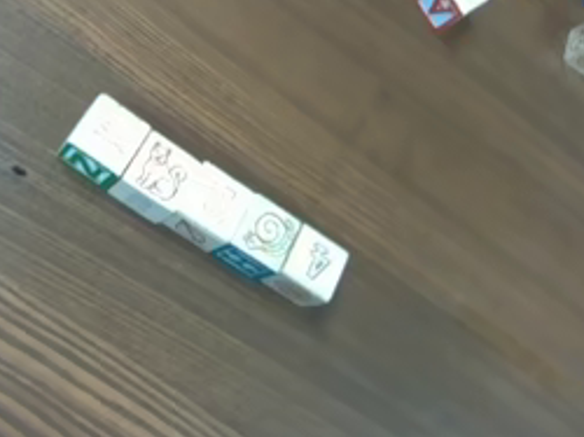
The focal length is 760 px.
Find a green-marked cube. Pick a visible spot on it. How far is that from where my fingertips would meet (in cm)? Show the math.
Where the fingertips would meet: at (245, 399), depth: about 9.5 cm
Green-marked cube: at (101, 143), depth: about 34.9 cm
Forward = object depth - fingertip depth = 34.9 - 9.5 = 25.4 cm
Right of the fingertips: about -6.8 cm
Down from the fingertips: about -2.8 cm
Total distance = sqrt(forward^2 + right^2 + down^2) = sqrt(25.4^2 + (-6.8)^2 + (-2.8)^2) = 26.4 cm
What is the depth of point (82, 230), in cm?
36.5
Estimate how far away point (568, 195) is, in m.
0.51
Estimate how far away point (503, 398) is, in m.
0.44
